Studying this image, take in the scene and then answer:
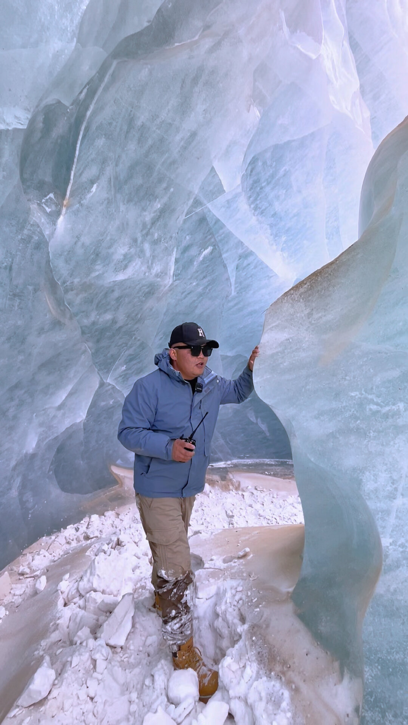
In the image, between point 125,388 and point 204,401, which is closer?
point 204,401

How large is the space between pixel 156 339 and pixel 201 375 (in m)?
2.00

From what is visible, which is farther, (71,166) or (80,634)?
(71,166)

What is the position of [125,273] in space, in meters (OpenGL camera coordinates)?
(-0.55, 0.62, -3.09)

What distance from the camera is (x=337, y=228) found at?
419cm

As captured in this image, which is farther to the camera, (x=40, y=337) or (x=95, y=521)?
(x=95, y=521)

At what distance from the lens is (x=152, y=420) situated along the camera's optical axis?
1.88 m

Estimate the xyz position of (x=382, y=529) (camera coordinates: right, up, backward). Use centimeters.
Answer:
(58, -54, -145)

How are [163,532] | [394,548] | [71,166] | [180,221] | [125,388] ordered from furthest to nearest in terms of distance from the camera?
[125,388], [180,221], [71,166], [163,532], [394,548]

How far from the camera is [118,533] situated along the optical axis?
10.5ft

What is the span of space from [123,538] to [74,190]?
2114 millimetres

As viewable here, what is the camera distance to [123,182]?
2.81m

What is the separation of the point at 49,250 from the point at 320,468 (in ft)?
6.57

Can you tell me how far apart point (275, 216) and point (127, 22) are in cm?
183

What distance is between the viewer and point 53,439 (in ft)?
11.4

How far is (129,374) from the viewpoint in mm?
3887

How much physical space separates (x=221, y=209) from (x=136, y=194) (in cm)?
81

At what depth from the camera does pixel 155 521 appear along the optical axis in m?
1.80

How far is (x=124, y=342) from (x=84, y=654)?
2.26 meters

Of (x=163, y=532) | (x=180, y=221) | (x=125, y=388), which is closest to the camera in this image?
(x=163, y=532)

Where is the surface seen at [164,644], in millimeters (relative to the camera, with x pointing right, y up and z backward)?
(-163, -1177, -1865)

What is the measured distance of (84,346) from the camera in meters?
3.30

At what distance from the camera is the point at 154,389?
6.13ft
